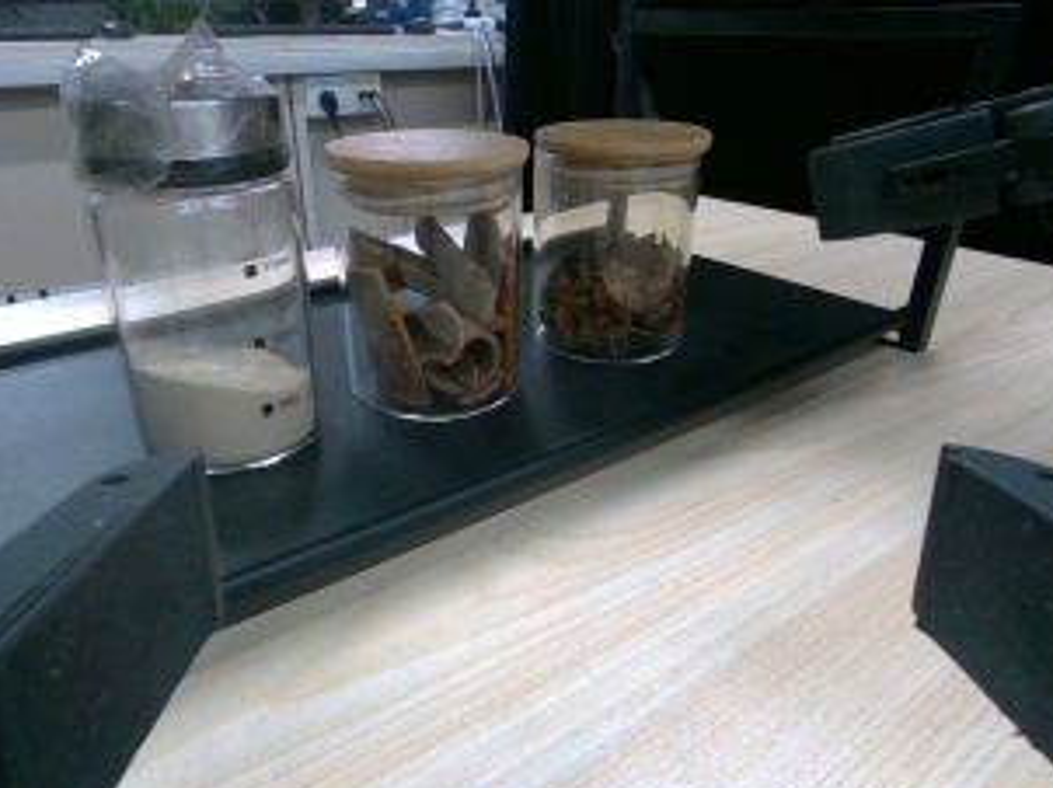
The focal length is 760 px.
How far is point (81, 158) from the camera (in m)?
0.192
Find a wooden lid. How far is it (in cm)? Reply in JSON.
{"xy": [437, 151], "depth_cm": 24.1}
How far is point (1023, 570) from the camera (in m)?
0.069
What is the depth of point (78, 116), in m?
0.189
